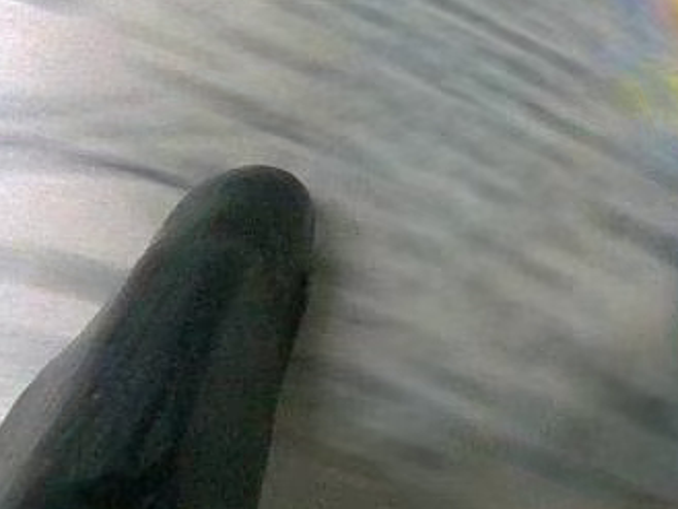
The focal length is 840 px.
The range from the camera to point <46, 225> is 10 cm.
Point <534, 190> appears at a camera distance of 11 cm.
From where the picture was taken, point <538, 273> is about 10 cm away.
